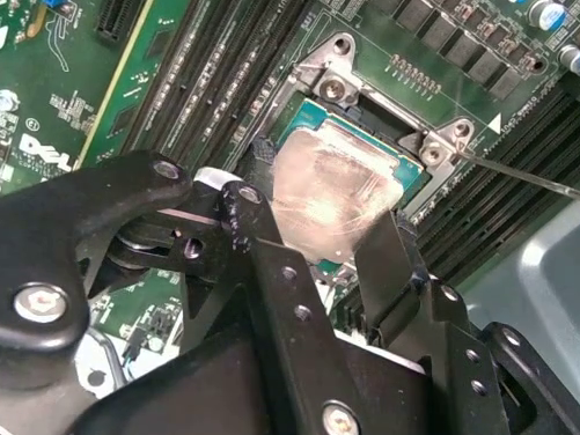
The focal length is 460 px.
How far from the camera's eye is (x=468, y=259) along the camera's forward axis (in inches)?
8.22

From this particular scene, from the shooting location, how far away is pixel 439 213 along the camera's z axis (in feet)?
0.631

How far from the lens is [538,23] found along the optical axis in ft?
0.477

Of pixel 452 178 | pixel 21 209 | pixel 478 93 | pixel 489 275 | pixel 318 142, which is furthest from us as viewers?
pixel 489 275

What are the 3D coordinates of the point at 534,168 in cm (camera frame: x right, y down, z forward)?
(9.7, -2.0, 18.1)

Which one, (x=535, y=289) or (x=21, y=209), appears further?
(x=535, y=289)

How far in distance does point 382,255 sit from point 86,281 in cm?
8.7

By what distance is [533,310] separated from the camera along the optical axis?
186mm

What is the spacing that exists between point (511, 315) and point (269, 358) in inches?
6.21

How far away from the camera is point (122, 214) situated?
0.087 meters

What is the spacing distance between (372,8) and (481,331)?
10.5 cm

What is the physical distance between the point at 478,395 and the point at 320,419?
0.038 metres

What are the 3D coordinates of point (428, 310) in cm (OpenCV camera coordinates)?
(3.4, 2.3, 11.0)

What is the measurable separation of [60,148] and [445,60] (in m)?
0.149

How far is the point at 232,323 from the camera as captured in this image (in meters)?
0.090

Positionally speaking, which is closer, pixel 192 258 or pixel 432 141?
pixel 192 258

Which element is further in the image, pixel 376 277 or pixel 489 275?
pixel 489 275

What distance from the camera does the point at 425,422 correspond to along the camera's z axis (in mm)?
79

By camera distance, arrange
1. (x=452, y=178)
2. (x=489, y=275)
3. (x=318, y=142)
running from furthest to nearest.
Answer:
(x=489, y=275) → (x=452, y=178) → (x=318, y=142)

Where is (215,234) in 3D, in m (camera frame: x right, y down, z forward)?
(-0.017, 0.004, 0.108)

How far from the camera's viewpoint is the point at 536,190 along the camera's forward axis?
0.613ft

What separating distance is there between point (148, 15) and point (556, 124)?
146mm

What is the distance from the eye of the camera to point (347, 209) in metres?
0.149
